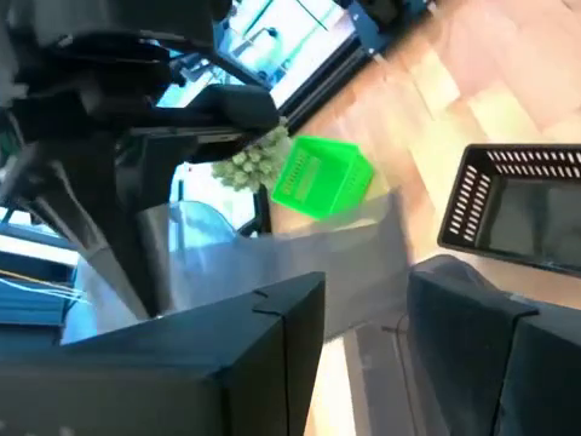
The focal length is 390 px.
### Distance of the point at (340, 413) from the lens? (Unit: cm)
Its depth is about 48.2 cm.

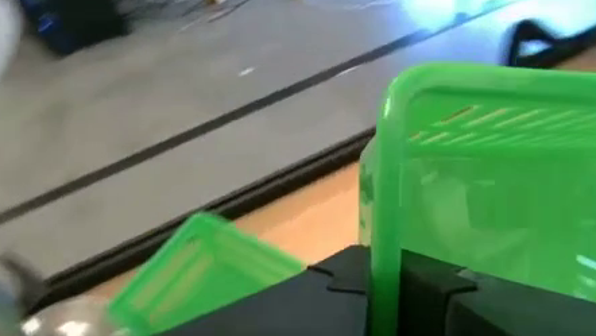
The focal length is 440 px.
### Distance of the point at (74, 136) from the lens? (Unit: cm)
Its depth is about 209.6 cm.

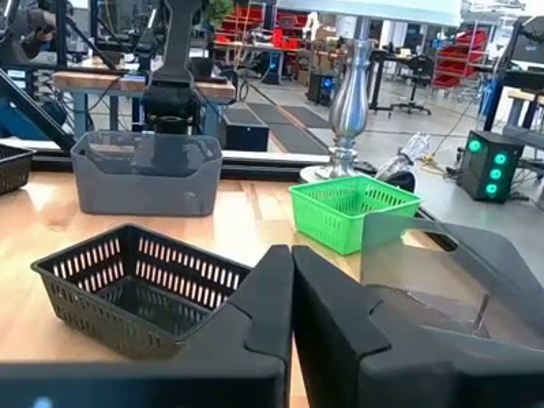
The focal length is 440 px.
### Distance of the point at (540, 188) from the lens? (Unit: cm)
Its depth is about 388.1 cm.

